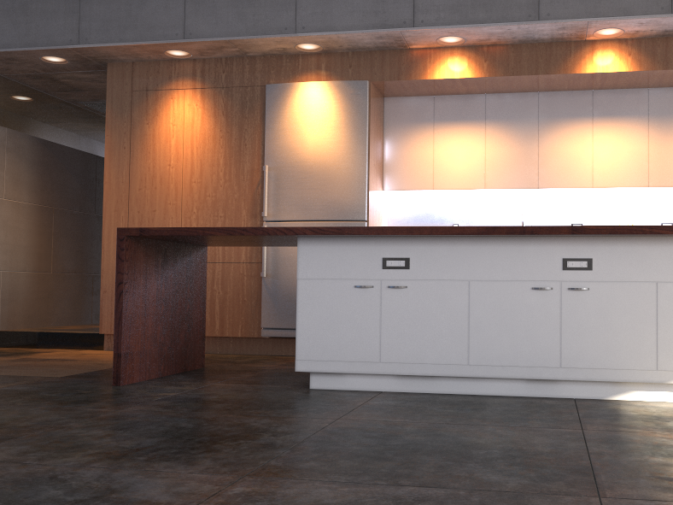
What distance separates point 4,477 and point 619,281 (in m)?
3.09

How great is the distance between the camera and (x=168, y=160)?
23.6 ft

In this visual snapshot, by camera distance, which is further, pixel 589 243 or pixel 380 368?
pixel 380 368

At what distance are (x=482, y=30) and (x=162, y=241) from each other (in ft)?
9.96

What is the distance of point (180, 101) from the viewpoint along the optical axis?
7187 millimetres

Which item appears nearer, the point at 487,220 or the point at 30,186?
the point at 487,220

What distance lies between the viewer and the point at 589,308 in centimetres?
409

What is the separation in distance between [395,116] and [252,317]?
231cm

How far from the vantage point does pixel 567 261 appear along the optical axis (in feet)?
13.6

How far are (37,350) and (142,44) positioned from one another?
296cm

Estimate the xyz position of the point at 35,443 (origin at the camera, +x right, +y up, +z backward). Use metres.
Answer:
(-1.14, -0.73, -2.99)

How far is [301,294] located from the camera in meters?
4.55

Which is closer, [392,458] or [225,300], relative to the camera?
[392,458]

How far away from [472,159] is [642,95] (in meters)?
1.62

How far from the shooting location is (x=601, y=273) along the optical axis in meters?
4.09

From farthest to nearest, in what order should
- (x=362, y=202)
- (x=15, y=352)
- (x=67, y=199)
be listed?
(x=67, y=199)
(x=15, y=352)
(x=362, y=202)

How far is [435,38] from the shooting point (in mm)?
6309

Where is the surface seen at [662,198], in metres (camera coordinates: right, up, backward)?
(2.98, 0.50, -6.70)

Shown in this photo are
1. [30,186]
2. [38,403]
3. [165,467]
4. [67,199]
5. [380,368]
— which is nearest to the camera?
[165,467]

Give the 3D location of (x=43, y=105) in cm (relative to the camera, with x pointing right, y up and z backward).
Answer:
(-317, 160, -861)

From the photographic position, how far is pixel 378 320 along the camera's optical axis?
442 cm

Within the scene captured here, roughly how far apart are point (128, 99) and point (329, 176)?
2129mm

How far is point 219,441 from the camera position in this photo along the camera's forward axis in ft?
9.88
